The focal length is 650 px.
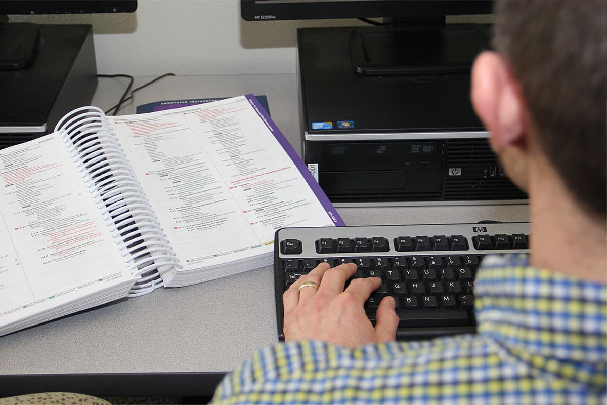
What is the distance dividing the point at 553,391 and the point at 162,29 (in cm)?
104

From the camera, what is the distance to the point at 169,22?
1.21 m

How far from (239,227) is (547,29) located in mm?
524

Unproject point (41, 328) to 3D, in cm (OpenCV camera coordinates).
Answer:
(-28, 13, 70)

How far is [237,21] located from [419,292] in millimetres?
719

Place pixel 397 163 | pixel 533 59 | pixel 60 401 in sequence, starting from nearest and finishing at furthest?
pixel 533 59
pixel 60 401
pixel 397 163

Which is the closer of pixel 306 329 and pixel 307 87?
pixel 306 329

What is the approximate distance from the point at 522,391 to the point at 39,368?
49 cm

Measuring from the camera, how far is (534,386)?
0.36m

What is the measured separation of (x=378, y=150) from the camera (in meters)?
0.87

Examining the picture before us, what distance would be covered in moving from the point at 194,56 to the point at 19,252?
619 millimetres

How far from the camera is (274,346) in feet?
1.49

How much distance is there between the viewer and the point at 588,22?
320 millimetres

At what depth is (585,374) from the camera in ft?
1.16

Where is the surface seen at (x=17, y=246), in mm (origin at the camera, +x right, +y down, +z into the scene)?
(-322, 49, 738)

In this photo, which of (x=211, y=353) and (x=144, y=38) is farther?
(x=144, y=38)

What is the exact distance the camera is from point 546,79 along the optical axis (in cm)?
34

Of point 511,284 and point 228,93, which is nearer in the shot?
point 511,284

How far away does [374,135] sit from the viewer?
849 mm

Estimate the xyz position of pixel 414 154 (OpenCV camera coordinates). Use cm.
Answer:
(15, -6, 87)

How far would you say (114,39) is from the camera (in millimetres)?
1227

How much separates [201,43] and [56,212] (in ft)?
1.84

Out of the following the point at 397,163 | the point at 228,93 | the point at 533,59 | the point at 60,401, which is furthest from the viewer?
the point at 228,93
